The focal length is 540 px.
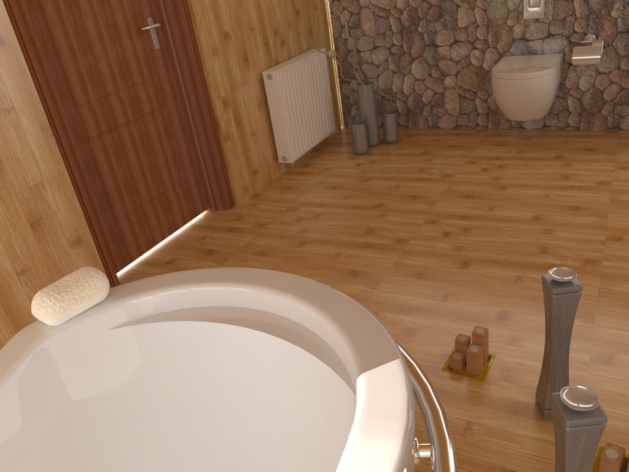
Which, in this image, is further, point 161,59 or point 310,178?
point 310,178

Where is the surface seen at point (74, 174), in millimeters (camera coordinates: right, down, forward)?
(-1033, -266, 2345)

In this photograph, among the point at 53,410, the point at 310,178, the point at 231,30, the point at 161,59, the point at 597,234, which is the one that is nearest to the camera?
the point at 53,410

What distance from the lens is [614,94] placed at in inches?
135

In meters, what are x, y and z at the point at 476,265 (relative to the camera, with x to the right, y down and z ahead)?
(0.71, 0.13, 2.38)

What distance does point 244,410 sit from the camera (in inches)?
51.1

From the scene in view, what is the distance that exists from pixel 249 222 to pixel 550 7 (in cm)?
229

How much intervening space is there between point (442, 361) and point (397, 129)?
2.39 metres

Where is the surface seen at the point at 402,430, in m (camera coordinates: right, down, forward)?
(0.12, 0.27, 0.77)

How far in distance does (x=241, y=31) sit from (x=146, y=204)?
1169 mm

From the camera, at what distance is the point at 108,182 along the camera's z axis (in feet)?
8.76

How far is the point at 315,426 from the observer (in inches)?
46.4

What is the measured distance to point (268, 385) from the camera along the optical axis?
125 cm

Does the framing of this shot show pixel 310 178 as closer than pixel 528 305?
No

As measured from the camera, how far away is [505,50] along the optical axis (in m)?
3.62

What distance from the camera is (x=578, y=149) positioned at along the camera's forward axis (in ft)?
11.0

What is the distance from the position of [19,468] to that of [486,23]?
11.7ft

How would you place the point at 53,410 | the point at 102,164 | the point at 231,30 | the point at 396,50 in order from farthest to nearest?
the point at 396,50
the point at 231,30
the point at 102,164
the point at 53,410

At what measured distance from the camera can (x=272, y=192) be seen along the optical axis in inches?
137

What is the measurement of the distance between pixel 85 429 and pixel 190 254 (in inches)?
67.0

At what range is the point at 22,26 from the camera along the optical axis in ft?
6.82

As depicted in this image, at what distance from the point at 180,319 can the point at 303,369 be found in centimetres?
29

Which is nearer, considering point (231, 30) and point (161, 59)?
point (161, 59)
